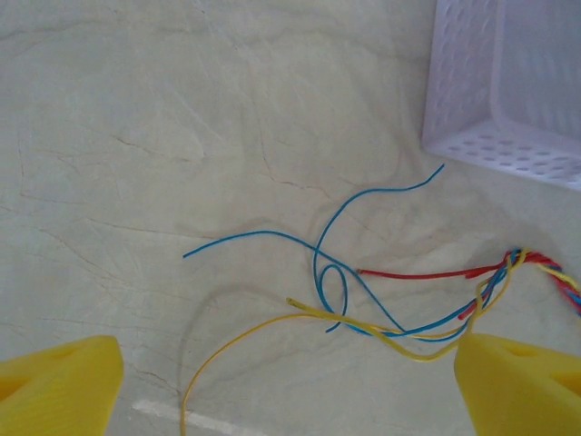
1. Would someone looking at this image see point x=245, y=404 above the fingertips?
No.
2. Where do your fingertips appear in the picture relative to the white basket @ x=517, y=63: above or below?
Below.
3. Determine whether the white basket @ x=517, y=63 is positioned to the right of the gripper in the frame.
yes
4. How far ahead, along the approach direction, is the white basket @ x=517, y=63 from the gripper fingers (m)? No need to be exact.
Roughly 0.26 m.
